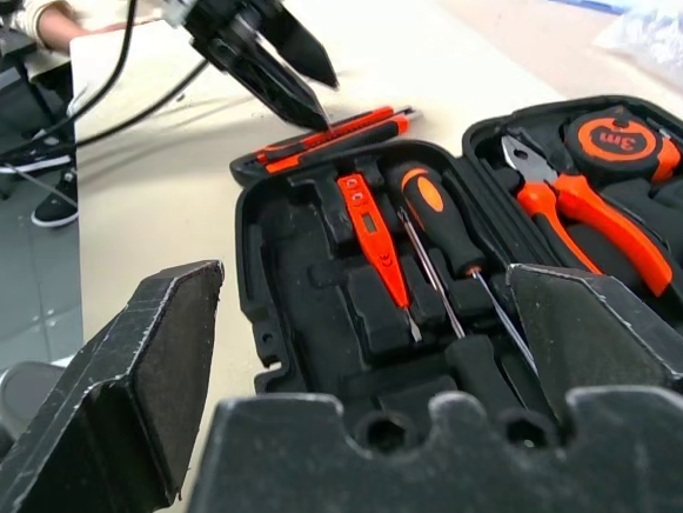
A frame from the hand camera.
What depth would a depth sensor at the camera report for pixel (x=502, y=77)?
38.0 centimeters.

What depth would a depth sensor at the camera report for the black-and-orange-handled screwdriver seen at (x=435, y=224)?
25.4 centimeters.

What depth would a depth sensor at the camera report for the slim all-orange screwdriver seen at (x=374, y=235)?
25.2 centimeters.

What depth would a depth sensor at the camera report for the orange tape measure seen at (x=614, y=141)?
28.0 centimeters.

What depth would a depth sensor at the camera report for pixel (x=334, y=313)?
23.6 centimeters.

